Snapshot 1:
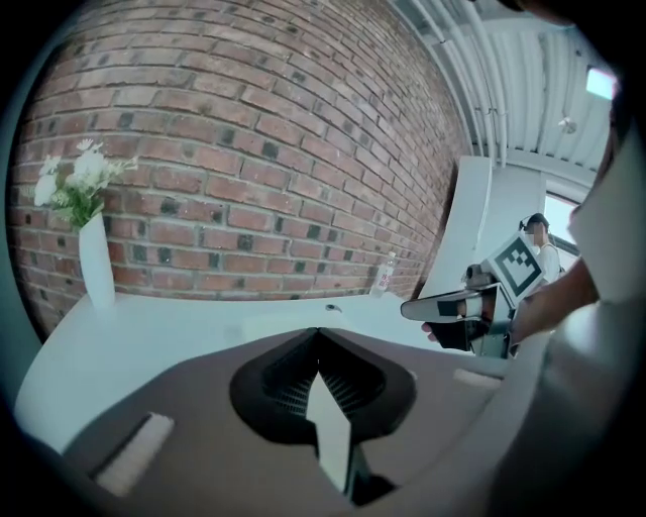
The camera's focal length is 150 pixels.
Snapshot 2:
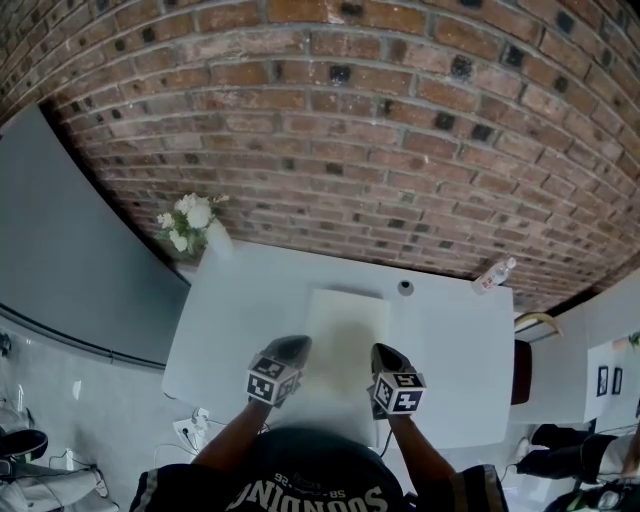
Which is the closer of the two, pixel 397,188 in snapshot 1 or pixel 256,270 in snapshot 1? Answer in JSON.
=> {"value": "pixel 256,270 in snapshot 1"}
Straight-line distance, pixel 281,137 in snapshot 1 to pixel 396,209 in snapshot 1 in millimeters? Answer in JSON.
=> {"value_mm": 572}
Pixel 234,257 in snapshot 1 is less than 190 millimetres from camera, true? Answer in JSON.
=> {"value": false}
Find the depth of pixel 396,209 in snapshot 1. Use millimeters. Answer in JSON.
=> {"value_mm": 658}
